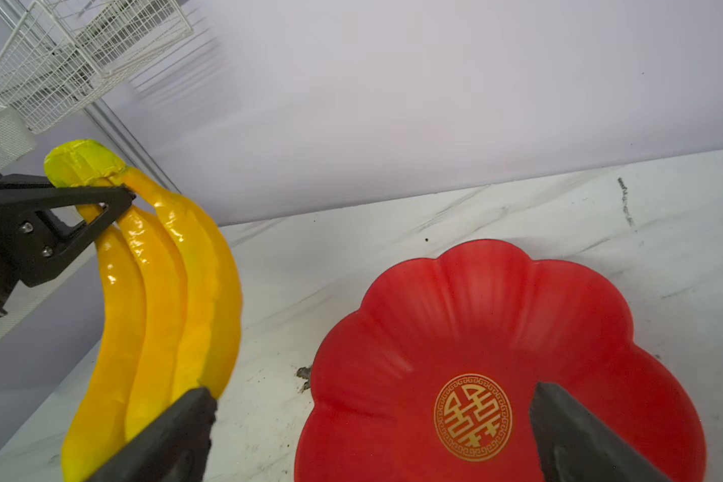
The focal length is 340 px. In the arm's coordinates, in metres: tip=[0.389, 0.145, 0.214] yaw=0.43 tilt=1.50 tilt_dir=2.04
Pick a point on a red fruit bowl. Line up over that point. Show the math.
Red fruit bowl: at (483, 322)
Where the gripper would land: below the image
Gap right in the image ~ 0.033 m
Gap up in the image ~ 0.159 m
Image right, in the arm's axes = (cos(yaw), sin(yaw)) = (cos(0.43), sin(0.43)) = (0.909, 0.417)
Image up, in the arm's axes = (-sin(yaw), cos(yaw)) = (-0.417, 0.909)
Move = gap right * image right + gap up * image up = 0.033 * (0.909, 0.417) + 0.159 * (-0.417, 0.909) = (-0.036, 0.158) m
Target = tip + move = (0.389, 0.145) + (-0.036, 0.158) = (0.353, 0.303) m
Length of the move = sqrt((-0.036)**2 + 0.158**2) = 0.162 m
Already lined up (within 0.02 m)? 0.162 >= 0.02, so no
